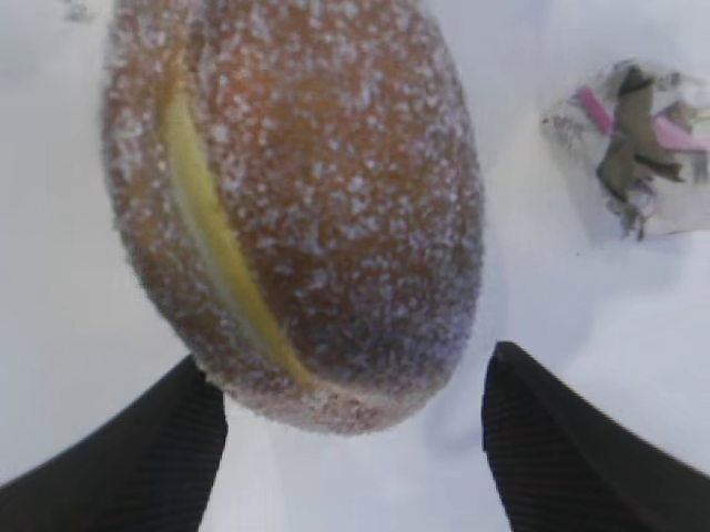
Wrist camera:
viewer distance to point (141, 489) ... 76 mm
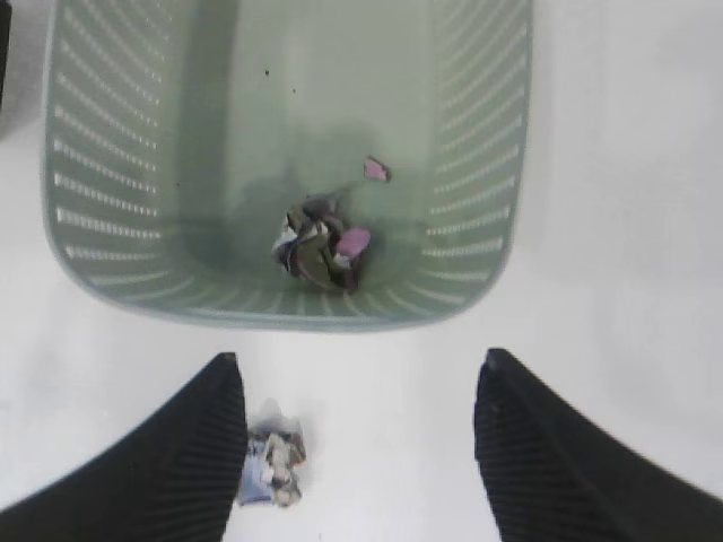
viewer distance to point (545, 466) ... 83 mm
